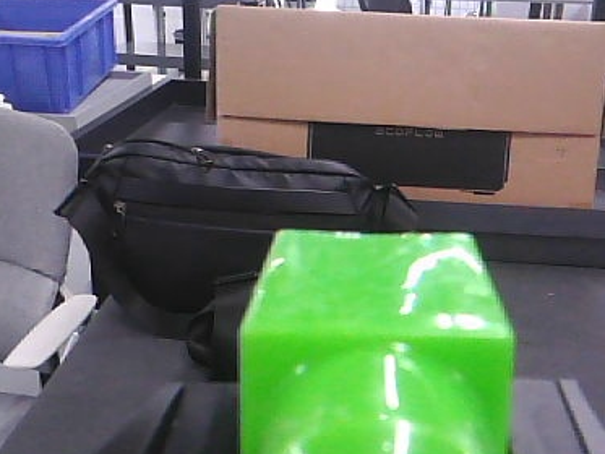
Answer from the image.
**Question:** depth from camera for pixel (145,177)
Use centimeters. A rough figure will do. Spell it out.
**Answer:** Eighty centimetres

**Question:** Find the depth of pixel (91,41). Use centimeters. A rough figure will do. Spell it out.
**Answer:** One hundred sixty-two centimetres

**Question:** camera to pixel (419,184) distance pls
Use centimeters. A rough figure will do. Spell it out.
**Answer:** Ninety-four centimetres

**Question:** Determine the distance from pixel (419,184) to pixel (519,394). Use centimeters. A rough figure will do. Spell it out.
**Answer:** Eighty-five centimetres

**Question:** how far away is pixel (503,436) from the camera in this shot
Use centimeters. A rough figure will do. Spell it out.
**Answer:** Eight centimetres

